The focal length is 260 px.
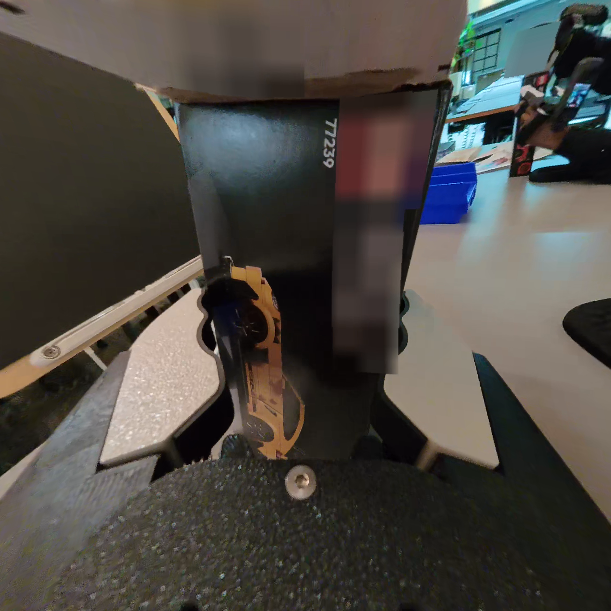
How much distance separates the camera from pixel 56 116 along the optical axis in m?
0.258

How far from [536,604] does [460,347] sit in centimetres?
6.2

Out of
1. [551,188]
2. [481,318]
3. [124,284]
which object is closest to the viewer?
[124,284]

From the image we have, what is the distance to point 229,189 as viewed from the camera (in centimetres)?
9.3

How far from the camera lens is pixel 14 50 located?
24.5 cm

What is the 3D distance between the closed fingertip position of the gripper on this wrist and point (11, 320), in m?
0.263

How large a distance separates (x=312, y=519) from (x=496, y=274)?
524 mm

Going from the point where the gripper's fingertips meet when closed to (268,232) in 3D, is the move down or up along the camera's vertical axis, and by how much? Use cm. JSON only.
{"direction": "up", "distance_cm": 1.7}

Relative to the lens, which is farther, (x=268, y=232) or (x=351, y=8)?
(x=268, y=232)

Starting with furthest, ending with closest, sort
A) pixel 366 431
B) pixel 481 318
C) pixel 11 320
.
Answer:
pixel 481 318 > pixel 11 320 > pixel 366 431

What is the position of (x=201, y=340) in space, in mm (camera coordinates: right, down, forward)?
(-36, 12, 89)

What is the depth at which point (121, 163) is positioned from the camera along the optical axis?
29.2cm

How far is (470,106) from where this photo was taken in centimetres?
265.2

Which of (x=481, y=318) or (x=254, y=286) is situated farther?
(x=481, y=318)

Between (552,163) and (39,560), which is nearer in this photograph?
(39,560)

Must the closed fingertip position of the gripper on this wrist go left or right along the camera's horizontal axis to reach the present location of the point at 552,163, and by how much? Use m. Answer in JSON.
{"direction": "right", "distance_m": 0.842}

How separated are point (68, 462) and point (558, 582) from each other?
0.093 metres

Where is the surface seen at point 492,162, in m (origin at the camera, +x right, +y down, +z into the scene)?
(0.732, -0.560, 1.005)

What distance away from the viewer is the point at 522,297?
382 millimetres

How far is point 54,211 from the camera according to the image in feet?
0.810

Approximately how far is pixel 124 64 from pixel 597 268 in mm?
597

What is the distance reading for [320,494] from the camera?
0.156 ft

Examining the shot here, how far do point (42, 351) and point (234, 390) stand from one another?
0.667 feet

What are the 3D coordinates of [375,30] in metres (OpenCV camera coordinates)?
(0.014, -0.055, 0.051)

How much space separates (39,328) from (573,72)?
3.429 feet

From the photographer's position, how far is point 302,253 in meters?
0.091

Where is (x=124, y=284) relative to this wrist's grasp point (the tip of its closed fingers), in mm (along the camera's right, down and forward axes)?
(-195, -14, 135)
